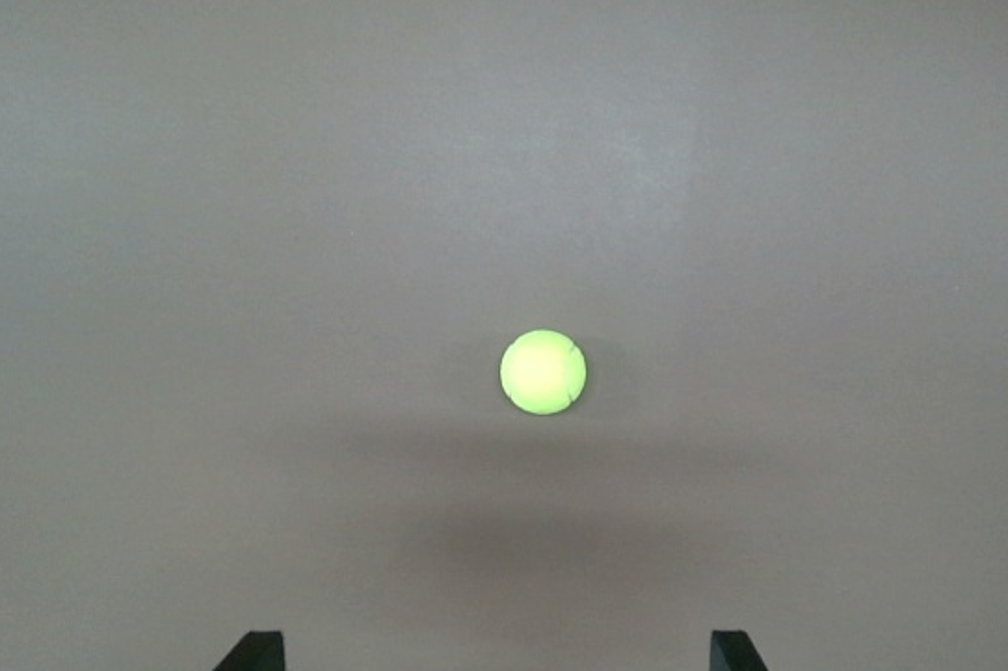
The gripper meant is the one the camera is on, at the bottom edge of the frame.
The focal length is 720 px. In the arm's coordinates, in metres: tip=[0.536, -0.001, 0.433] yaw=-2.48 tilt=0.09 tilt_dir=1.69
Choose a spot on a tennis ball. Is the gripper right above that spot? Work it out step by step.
Tennis ball: pixel (542, 363)
Going straight down, the gripper lands at: (555, 368)
Error right in the image ≈ -0.011 m
Error up in the image ≈ 0.004 m
Image right, in the arm's axes = (cos(yaw), sin(yaw)) = (cos(-2.48), sin(-2.48)) = (-0.789, -0.614)
Image up, in the arm's axes = (-sin(yaw), cos(yaw)) = (0.614, -0.789)
Move = error right · image right + error up · image up = -0.011 · (-0.789, -0.614) + 0.004 · (0.614, -0.789) = (0.011, 0.004) m
Target = tip + move = (0.536, -0.001) + (0.011, 0.004) = (0.547, 0.003) m
Length of the move = √(0.011² + 0.004²) = 0.012 m
Lined up (within 0.02 m)? 0.012 < 0.02, so yes
